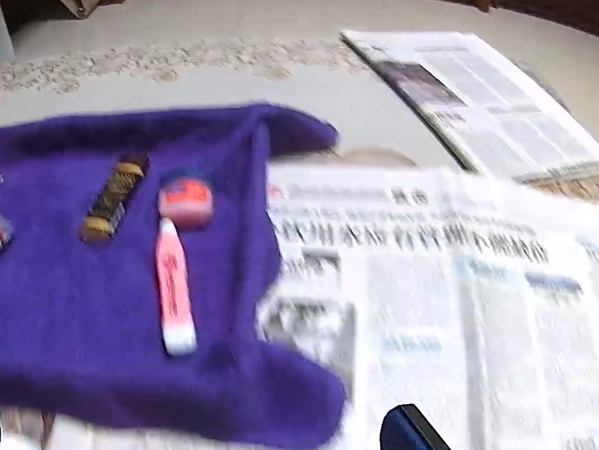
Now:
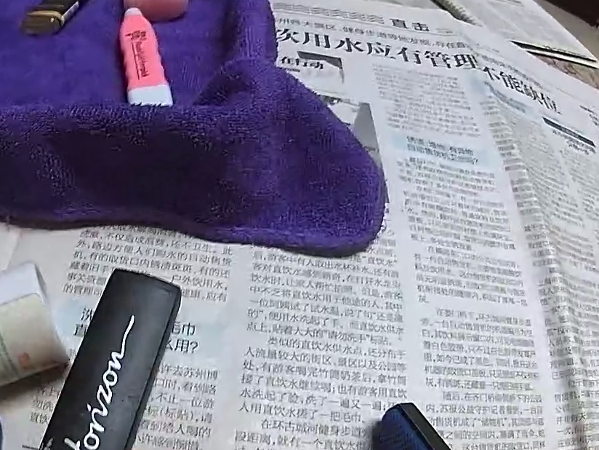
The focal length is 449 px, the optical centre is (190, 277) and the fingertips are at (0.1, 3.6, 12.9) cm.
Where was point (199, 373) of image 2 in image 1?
out of view
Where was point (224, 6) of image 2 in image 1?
[239, 225]
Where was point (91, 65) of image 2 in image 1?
[136, 285]
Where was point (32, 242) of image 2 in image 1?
[102, 442]
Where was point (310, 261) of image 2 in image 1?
out of view
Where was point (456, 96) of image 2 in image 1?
[437, 283]
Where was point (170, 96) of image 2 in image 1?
[194, 335]
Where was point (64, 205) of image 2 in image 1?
[122, 421]
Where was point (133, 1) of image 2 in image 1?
[166, 215]
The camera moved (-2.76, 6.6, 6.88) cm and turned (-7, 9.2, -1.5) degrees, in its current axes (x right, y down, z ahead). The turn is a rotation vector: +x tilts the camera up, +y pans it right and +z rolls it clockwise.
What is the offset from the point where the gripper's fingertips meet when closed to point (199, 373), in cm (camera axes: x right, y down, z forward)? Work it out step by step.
Same point in image 1: out of view, so can't triangulate
Depth by eye ~ 11.9 cm
Right of the camera = (x - centre x) * depth / focal length = (199 - 190) * 11.9 / 449 = 0.2 cm
Down from the camera = (y - centre y) * depth / focal length = (373 - 277) * 11.9 / 449 = 2.5 cm
Offset = (right, down, depth) - fingertips = (0.2, 2.5, 11.9) - (0.1, 3.6, 12.9) = (0.1, -1.1, -1.0) cm
If I closed now, would that point be between the fingertips? maybe
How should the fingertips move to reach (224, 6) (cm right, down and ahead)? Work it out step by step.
Same point in image 1: (239, 225)
Lens distortion: too large to triangulate
Depth by eye ~ 19.8 cm
Right of the camera ~ 1.7 cm
Down from the camera ~ -13.7 cm
Offset = (right, down, depth) - fingertips = (1.7, -13.7, 19.8) - (0.1, 3.6, 12.9) = (1.6, -17.3, 6.9) cm
If I closed now, would that point be between the fingertips? no
